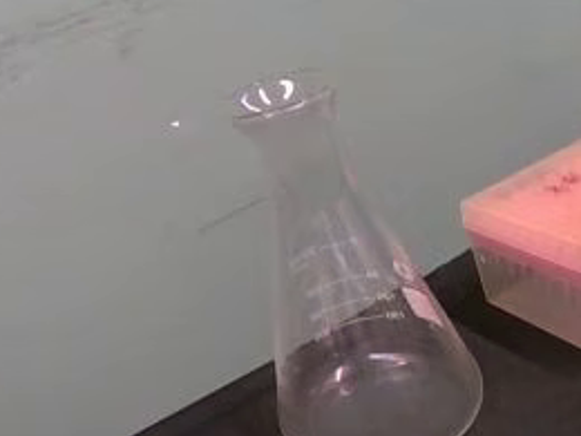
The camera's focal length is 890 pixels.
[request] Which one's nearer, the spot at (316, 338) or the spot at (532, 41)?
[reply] spot at (316, 338)
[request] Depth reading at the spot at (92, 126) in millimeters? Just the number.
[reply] 598
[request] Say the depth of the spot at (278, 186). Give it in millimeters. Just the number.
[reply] 333
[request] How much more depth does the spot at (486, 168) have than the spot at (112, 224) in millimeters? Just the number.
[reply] 122
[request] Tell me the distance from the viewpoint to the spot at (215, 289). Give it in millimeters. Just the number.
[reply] 665
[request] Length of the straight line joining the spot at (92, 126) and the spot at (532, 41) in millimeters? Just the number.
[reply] 352
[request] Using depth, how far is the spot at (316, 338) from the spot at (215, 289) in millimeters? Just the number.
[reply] 332
